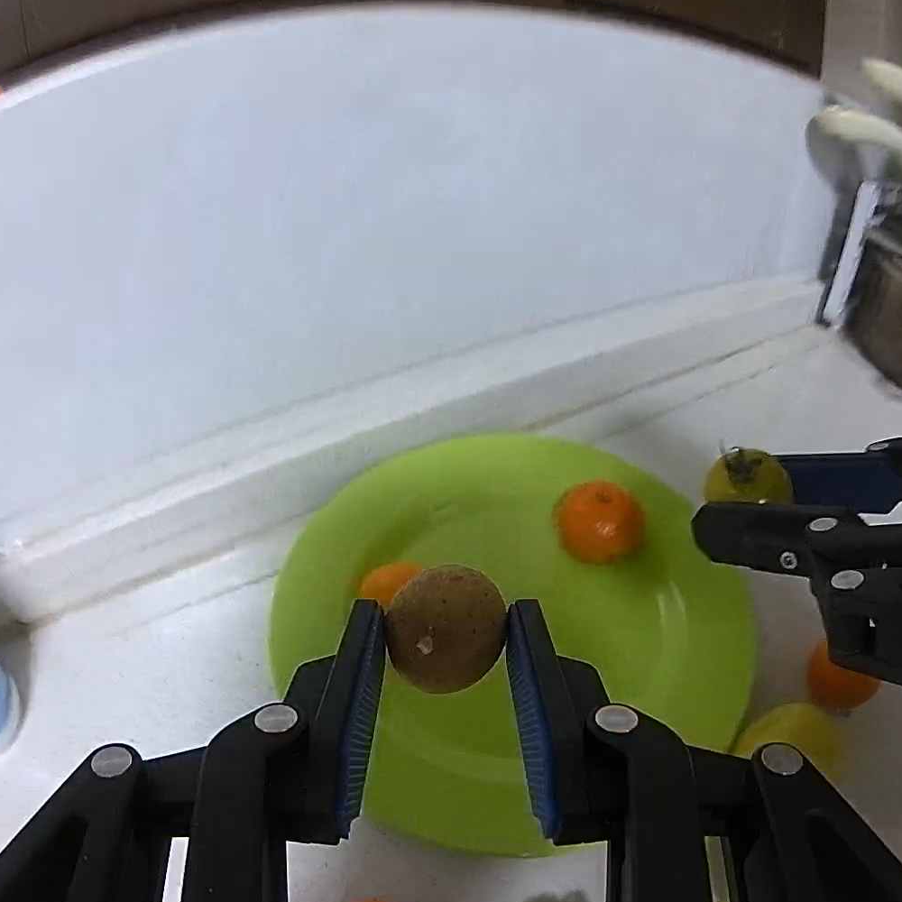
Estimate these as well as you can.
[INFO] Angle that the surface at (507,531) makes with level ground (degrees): 3
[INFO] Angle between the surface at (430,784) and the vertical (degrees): 72
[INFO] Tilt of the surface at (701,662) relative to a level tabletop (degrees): 18
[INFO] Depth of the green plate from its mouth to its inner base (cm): 1.6
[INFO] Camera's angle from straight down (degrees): 48
